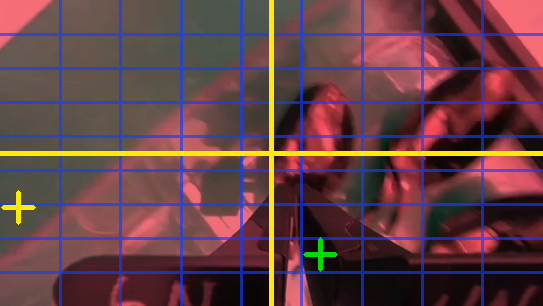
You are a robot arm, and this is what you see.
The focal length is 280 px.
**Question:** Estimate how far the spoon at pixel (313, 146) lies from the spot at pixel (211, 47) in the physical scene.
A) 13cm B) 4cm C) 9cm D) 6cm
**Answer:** C

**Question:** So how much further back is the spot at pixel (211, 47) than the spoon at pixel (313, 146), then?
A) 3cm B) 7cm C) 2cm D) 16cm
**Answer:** A

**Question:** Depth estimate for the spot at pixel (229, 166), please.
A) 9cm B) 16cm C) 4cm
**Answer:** B

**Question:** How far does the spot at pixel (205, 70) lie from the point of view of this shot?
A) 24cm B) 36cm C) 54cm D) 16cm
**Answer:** D

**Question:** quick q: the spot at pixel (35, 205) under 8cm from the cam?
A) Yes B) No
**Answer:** B

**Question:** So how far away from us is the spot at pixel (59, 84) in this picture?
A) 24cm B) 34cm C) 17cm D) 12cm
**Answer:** C

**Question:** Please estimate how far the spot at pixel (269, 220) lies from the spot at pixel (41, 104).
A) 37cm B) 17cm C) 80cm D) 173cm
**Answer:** B

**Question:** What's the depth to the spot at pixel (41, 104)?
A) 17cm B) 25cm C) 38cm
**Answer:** A

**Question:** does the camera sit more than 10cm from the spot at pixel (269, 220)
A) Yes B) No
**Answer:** B

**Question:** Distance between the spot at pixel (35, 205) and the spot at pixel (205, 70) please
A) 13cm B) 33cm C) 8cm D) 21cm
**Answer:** A

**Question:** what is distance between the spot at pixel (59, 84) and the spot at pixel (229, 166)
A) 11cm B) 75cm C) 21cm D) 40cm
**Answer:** A

